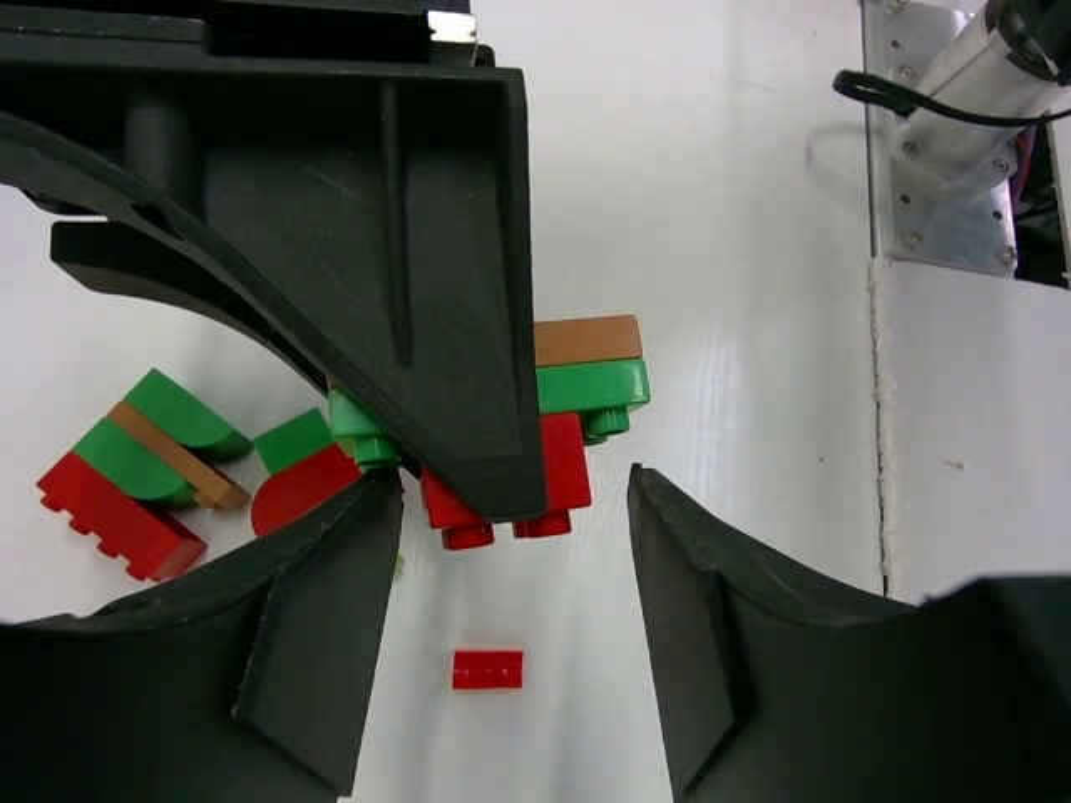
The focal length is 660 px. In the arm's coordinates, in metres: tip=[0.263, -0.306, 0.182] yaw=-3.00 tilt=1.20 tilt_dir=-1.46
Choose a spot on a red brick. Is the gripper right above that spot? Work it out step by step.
Red brick: pixel (487, 670)
Spot straight below the gripper: (512, 483)
Gap right in the picture ≈ -0.006 m
Gap up in the picture ≈ -0.049 m
Picture right, in the arm's axes = (cos(yaw), sin(yaw)) = (cos(-3.00), sin(-3.00)) = (-0.990, -0.141)
Picture up, in the arm's axes = (-sin(yaw), cos(yaw)) = (0.141, -0.990)
Move = gap right × picture right + gap up × picture up = -0.006 × (-0.990, -0.141) + (-0.049) × (0.141, -0.990) = (-0.001, 0.049) m
Target = tip + move = (0.263, -0.306) + (-0.001, 0.049) = (0.262, -0.257) m
Distance to move = √((-0.001)² + 0.049²) = 0.049 m
Lined up (within 0.02 m)? 0.049 ≥ 0.02, so no
